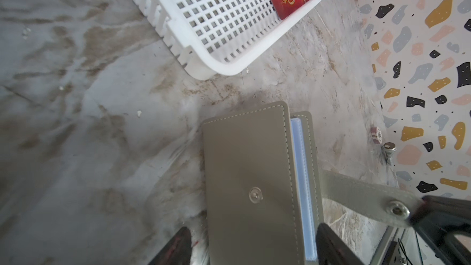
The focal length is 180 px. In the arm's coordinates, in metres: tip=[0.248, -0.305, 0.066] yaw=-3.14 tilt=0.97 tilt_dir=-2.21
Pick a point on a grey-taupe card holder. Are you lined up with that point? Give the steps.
Grey-taupe card holder: pixel (250, 187)
Where the gripper would land if it went straight down: (231, 227)
Offset right in the picture ≈ 0.002 m
Offset up in the picture ≈ 0.022 m
Picture right, in the arm's axes = (cos(yaw), sin(yaw)) = (cos(-3.14), sin(-3.14)) = (-1.000, -0.002)
Picture up, in the arm's axes = (-sin(yaw), cos(yaw)) = (0.002, -1.000)
Move = offset right · picture right + offset up · picture up = 0.002 · (-1.000, -0.002) + 0.022 · (0.002, -1.000) = (-0.002, -0.022) m
Goal = tip + move = (0.248, -0.305) + (-0.002, -0.022) = (0.246, -0.327) m
Length of the move = √((-0.002)² + (-0.022)²) = 0.022 m
Lined up (within 0.02 m)? 0.022 ≥ 0.02, so no
